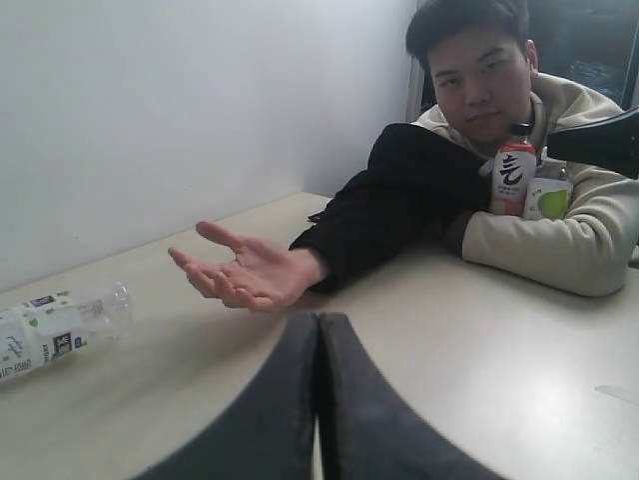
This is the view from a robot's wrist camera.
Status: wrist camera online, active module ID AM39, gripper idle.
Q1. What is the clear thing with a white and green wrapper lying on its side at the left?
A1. Bottle

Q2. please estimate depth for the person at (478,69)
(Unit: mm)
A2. 728

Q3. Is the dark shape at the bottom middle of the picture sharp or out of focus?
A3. Out of focus

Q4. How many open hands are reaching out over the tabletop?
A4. There is one open hand reaching out over the tabletop.

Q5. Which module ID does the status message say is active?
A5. The active module ID is AM39.

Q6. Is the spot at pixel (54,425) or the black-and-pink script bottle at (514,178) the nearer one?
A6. spot at pixel (54,425)

